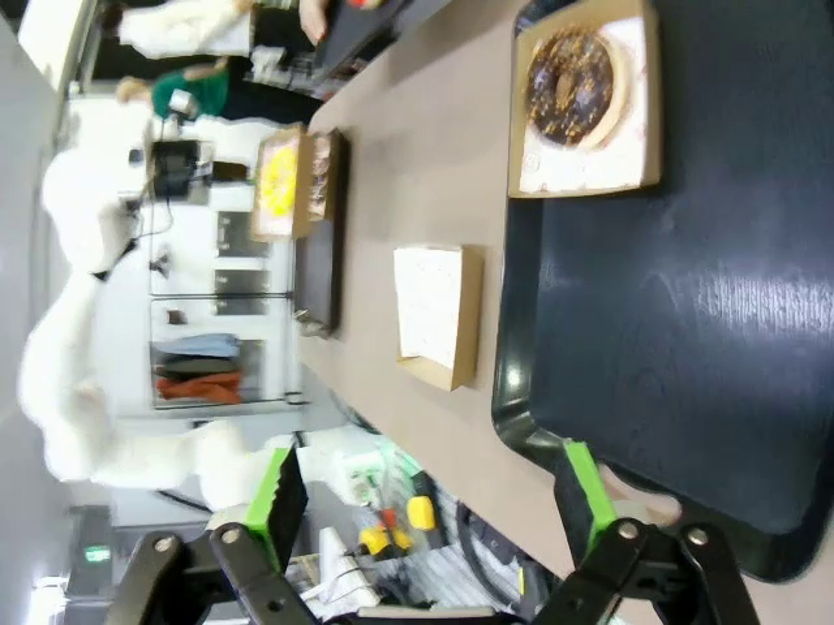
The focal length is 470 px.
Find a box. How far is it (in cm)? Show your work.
Location: (438, 279)
Edge pixels: (439, 246), (439, 387)
Span in pixels = 387 - 246 = 141 px
Actual span ≈ 14.6 cm
Depth = focal length × actual span / span in pixels = 470 × 14.6 / 141 = 48.7 cm
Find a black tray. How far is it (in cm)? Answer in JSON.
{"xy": [667, 324], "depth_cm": 27.1}
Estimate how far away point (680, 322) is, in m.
0.262
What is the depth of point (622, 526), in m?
0.090
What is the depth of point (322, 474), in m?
0.971
